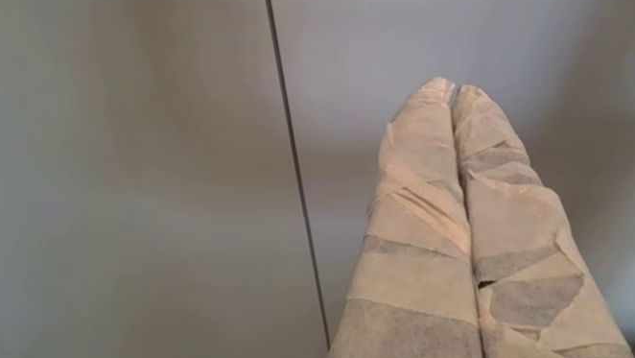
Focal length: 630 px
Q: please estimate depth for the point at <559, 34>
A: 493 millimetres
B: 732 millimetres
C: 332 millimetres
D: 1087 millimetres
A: A
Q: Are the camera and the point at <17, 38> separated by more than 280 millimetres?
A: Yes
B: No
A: A
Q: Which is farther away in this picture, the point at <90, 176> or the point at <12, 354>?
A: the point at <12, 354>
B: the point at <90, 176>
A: A
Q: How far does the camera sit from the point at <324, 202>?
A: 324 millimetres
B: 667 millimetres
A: B
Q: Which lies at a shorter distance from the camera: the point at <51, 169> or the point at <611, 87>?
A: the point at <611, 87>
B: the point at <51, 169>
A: A
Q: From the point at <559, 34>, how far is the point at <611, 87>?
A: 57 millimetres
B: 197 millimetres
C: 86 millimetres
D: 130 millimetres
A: C
